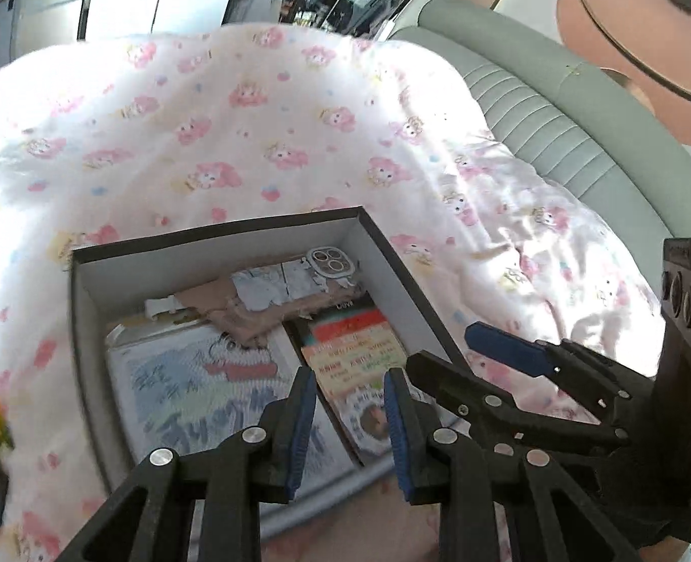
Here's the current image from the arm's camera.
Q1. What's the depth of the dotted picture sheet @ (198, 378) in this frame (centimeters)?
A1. 22.7 centimeters

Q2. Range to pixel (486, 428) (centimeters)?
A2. 9.5 centimeters

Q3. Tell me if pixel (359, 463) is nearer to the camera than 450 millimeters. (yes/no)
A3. Yes

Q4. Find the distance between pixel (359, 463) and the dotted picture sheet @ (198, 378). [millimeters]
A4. 156 millimeters

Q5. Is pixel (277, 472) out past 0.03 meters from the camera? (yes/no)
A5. Yes

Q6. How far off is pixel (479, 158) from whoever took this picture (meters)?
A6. 0.645 meters

